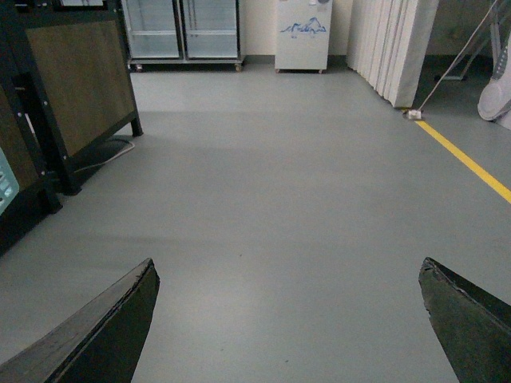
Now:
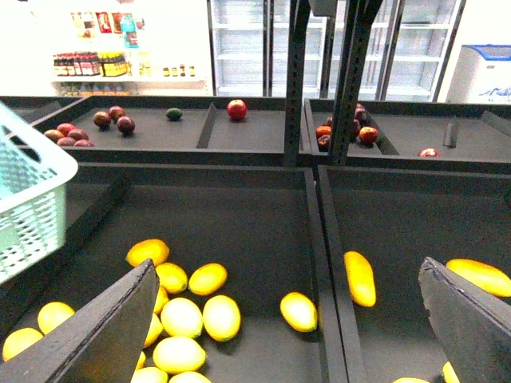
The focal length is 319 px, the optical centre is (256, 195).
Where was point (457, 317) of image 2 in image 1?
on the gripper
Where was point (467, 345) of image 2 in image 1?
on the gripper
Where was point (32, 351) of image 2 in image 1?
on the gripper
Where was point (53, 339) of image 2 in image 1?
on the gripper
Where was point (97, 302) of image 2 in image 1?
on the gripper
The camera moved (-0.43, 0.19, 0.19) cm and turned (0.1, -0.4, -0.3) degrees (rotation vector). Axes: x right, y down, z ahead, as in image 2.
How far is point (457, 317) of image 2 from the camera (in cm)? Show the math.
Match in image 1: it moves with the camera, so can't triangulate
Depth by eye ≈ 8.3 cm
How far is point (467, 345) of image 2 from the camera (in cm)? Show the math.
Match in image 1: it moves with the camera, so can't triangulate
Depth by eye ≈ 8.2 cm
